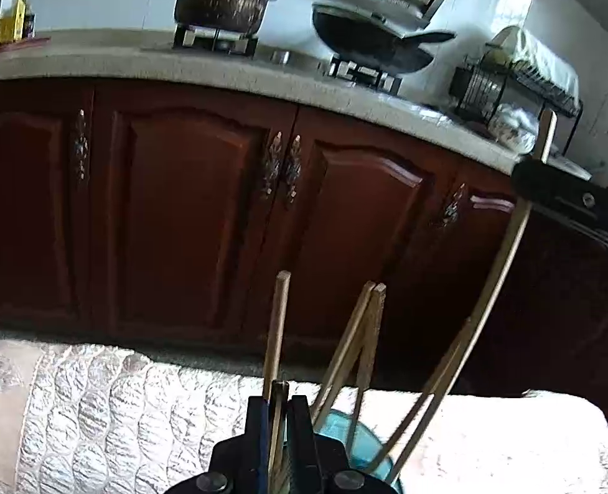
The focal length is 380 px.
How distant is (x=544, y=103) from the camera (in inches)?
52.25

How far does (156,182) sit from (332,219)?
15.65 inches

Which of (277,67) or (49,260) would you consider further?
(49,260)

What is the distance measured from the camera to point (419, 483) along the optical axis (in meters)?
0.329

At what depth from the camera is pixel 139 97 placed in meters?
0.656

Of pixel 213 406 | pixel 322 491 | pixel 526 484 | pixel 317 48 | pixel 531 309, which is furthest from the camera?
pixel 317 48

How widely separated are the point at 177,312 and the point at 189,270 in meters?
0.139

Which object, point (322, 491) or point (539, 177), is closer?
point (322, 491)

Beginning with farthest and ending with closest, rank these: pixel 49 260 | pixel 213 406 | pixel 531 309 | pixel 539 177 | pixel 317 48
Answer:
pixel 317 48, pixel 531 309, pixel 49 260, pixel 213 406, pixel 539 177

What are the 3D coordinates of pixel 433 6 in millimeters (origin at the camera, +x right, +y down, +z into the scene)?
(446, -829, 1057)

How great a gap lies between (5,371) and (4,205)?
640 mm

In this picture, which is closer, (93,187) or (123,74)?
(123,74)

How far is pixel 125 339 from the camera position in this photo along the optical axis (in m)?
0.979

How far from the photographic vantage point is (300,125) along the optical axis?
75.0 cm

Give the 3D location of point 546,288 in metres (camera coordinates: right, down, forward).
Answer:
(0.706, 0.091, 0.945)

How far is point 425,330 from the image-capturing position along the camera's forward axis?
1.126 metres

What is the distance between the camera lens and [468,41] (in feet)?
3.902

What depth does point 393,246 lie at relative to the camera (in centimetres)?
94.1

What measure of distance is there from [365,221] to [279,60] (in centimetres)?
42.3

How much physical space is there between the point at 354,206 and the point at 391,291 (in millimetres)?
286

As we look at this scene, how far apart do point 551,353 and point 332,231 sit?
2.302ft

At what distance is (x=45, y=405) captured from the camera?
0.255 metres

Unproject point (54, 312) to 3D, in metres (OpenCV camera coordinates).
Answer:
(-0.678, 0.155, 0.872)
